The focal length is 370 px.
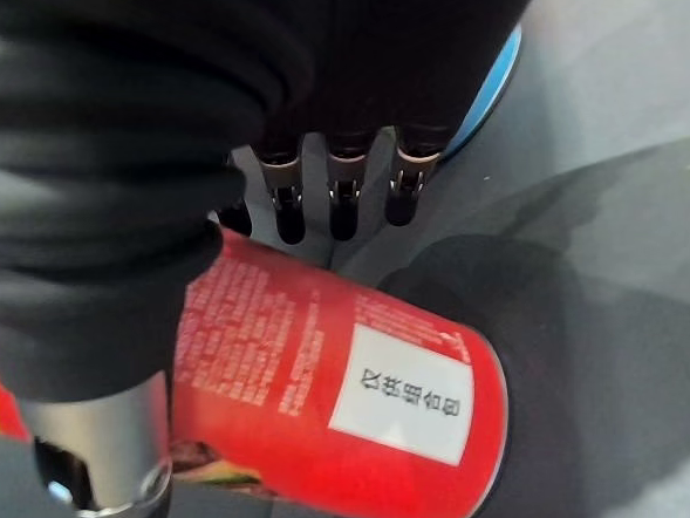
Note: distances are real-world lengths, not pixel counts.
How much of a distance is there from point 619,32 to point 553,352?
13.0cm

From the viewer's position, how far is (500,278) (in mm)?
166

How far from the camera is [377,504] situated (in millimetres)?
113

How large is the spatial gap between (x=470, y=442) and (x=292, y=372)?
0.208 feet

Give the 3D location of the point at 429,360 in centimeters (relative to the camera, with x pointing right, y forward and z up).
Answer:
(2.8, 12.3, -3.4)

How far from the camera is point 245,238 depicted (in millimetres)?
121

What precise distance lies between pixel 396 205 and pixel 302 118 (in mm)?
67

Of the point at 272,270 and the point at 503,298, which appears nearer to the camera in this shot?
the point at 272,270

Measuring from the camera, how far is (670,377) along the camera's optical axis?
9.6cm

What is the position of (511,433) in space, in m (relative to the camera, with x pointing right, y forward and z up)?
(0.057, 0.130, -0.061)

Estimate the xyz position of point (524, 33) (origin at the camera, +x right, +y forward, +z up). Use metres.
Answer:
(0.100, 0.226, 0.126)

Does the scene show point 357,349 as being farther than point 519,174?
No

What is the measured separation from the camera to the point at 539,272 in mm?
148

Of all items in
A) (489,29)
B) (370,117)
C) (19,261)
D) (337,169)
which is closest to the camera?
(19,261)

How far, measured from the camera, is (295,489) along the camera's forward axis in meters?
0.107

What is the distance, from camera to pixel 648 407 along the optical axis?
0.322 feet

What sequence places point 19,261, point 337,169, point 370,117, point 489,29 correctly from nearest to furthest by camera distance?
point 19,261, point 489,29, point 370,117, point 337,169

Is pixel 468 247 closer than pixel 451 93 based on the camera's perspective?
No

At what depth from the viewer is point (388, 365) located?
116 millimetres

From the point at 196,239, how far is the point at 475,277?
0.150m

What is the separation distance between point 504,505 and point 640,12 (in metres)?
0.187

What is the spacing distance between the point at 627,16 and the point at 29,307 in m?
0.214

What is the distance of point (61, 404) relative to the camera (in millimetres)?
58
